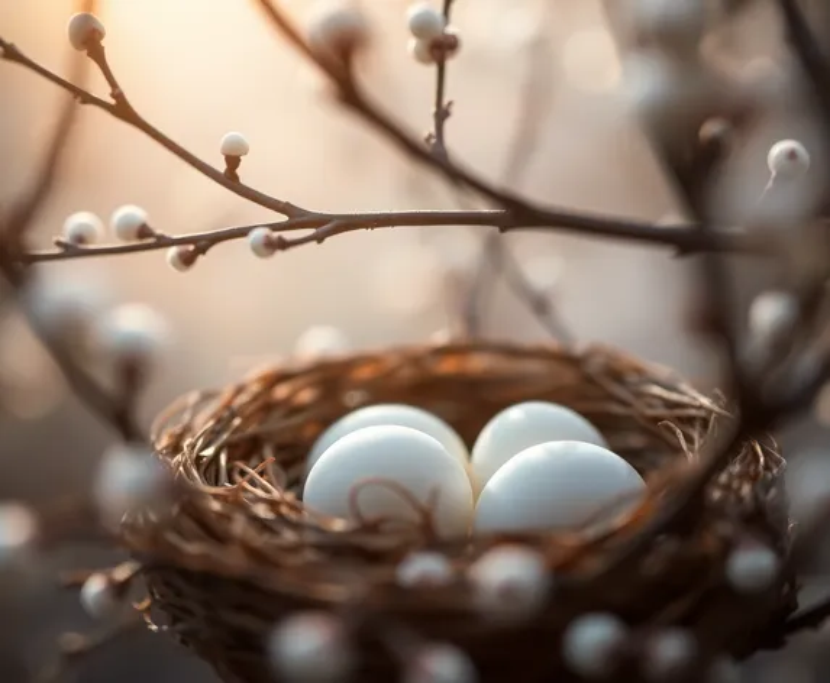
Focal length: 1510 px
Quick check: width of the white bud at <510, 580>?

I'd estimate 11 mm.

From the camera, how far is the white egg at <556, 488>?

About 244 mm from the camera.

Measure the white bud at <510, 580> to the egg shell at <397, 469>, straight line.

About 66 mm apart.

